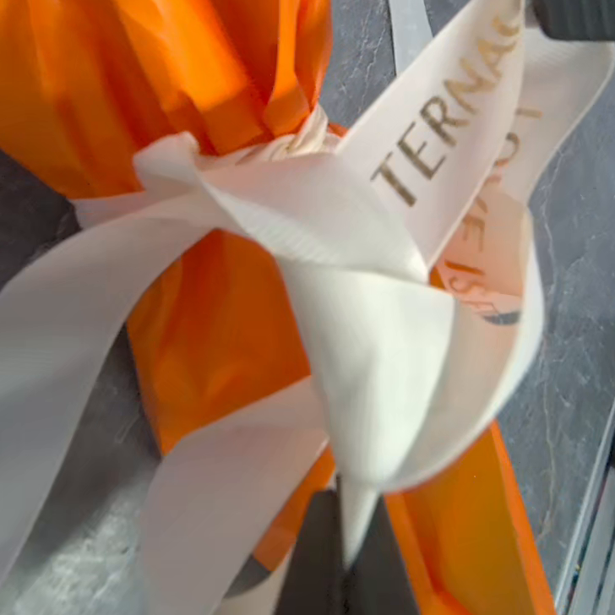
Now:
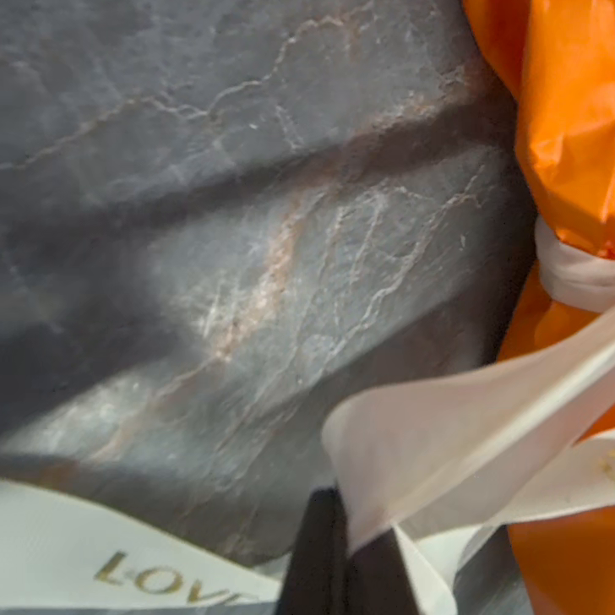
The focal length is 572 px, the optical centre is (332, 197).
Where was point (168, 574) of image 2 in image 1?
out of view
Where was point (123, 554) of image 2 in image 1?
out of view
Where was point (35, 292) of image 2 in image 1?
out of view
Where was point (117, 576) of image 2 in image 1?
out of view
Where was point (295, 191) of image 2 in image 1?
out of view
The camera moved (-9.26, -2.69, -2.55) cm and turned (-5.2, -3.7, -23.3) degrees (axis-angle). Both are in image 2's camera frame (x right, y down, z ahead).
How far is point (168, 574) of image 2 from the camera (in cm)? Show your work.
Same point in image 1: out of view, so can't triangulate
Depth: about 12.4 cm
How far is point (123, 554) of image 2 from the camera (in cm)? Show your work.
Same point in image 1: out of view, so can't triangulate
Depth: about 11.6 cm
